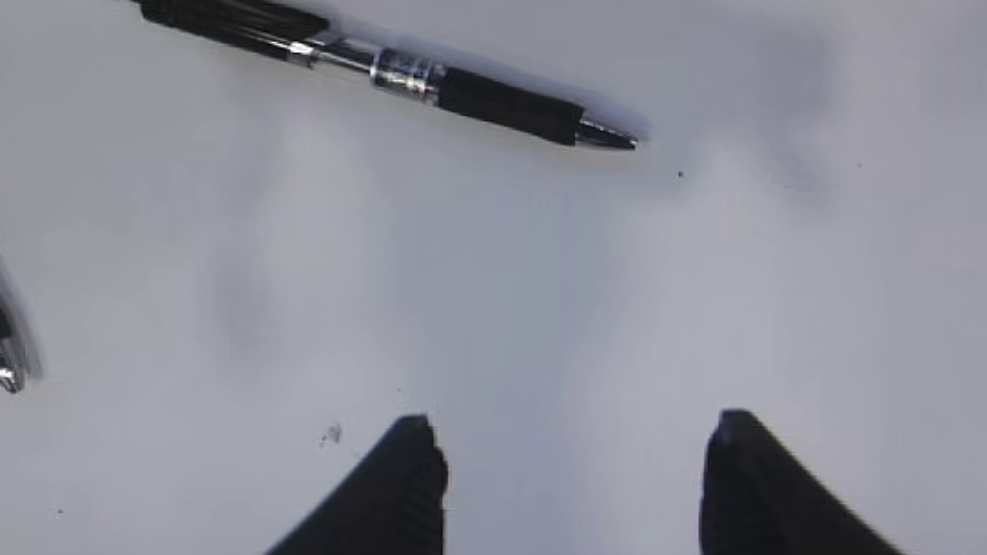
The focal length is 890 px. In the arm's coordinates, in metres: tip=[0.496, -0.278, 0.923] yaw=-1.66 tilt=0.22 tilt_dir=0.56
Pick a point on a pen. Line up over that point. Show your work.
Pen: at (185, 0)
Where the gripper would land: (621, 227)
Error right in the image: about -0.118 m
Error up in the image: about 0.060 m
Image right, in the arm's axes = (cos(yaw), sin(yaw)) = (cos(-1.66), sin(-1.66)) = (-0.089, -0.996)
Image up, in the arm's axes = (-sin(yaw), cos(yaw)) = (0.996, -0.089)
Move = error right * image right + error up * image up = -0.118 * (-0.089, -0.996) + 0.060 * (0.996, -0.089) = (0.070, 0.112) m
Goal = tip + move = (0.496, -0.278) + (0.070, 0.112) = (0.566, -0.166) m
Distance to move = sqrt(0.070^2 + 0.112^2) = 0.132 m
Already lined up (within 0.02 m)? 0.132 >= 0.02, so no
